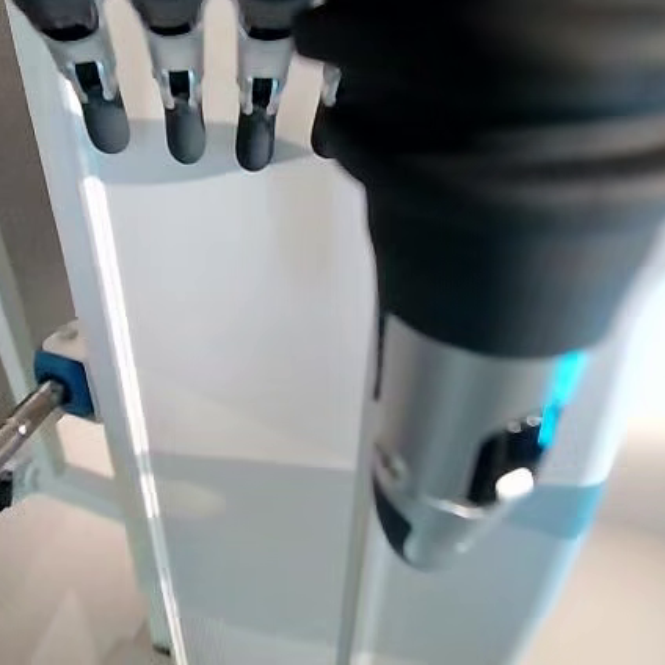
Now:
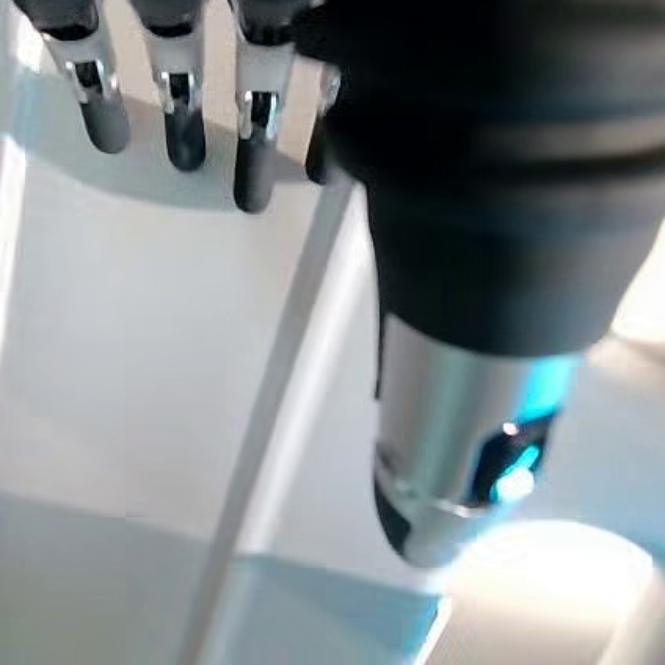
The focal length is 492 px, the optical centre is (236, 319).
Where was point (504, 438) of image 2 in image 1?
on the gripper
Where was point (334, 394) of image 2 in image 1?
hidden
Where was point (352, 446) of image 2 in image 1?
hidden
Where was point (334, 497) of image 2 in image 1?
hidden
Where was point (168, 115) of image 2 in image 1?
on the gripper
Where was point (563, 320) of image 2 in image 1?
on the gripper
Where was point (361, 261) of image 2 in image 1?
out of view
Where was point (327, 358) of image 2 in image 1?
hidden
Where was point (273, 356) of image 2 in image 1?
hidden
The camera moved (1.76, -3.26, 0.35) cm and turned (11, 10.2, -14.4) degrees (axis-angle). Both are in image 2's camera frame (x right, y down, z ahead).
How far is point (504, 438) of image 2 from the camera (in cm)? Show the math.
In image 1: it moves with the camera, so can't triangulate
Depth ≈ 7.3 cm
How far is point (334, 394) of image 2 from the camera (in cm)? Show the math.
In image 1: hidden, so can't triangulate
Depth ≈ 18.7 cm
